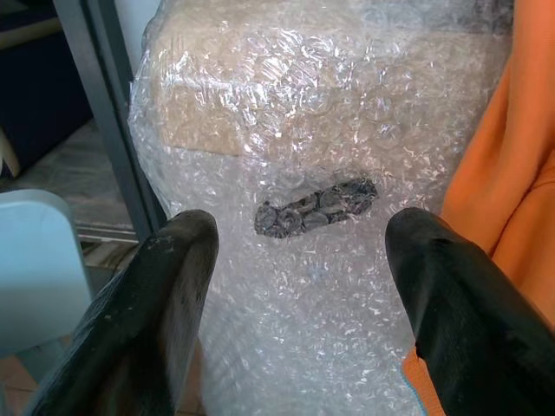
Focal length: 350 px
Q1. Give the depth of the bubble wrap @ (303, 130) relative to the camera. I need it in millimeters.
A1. 130 mm.

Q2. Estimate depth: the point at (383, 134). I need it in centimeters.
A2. 12.5 cm.

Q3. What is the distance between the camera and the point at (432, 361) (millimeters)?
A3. 76 mm.

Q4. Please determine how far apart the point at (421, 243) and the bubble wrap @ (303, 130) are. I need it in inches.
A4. 2.6 in.

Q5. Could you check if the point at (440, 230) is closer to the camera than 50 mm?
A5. No.

